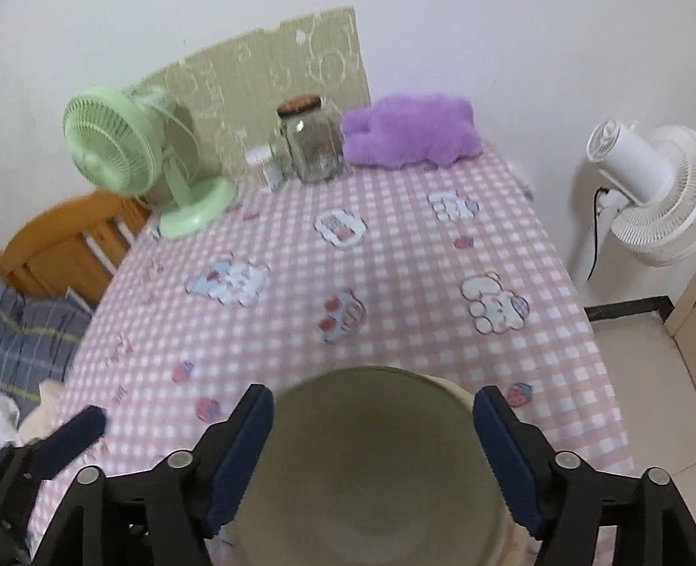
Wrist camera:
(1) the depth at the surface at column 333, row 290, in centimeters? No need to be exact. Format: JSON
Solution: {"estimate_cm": 39}
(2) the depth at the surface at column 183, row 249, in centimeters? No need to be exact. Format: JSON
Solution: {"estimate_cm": 53}
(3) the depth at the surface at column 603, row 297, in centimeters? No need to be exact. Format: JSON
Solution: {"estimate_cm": 92}
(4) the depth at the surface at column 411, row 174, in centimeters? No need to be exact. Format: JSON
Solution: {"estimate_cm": 53}
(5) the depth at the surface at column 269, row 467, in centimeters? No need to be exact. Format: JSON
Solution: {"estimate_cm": 15}
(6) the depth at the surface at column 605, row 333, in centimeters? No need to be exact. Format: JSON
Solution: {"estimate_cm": 97}
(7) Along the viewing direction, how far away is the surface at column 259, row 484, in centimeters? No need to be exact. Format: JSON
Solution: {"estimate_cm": 14}
